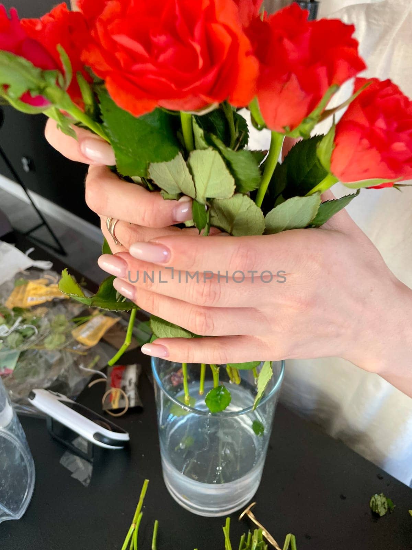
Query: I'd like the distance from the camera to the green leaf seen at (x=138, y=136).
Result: roughly 23.1 cm
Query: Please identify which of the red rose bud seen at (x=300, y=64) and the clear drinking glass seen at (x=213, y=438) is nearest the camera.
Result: the red rose bud
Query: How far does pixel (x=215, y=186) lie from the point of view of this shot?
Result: roughly 24.1 cm
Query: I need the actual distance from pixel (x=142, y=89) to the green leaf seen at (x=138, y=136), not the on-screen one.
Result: roughly 4.0 cm
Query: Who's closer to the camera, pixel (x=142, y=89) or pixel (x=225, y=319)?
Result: pixel (x=142, y=89)
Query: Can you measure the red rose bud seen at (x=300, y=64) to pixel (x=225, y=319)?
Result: roughly 13.9 cm
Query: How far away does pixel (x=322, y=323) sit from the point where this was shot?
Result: roughly 30.8 cm
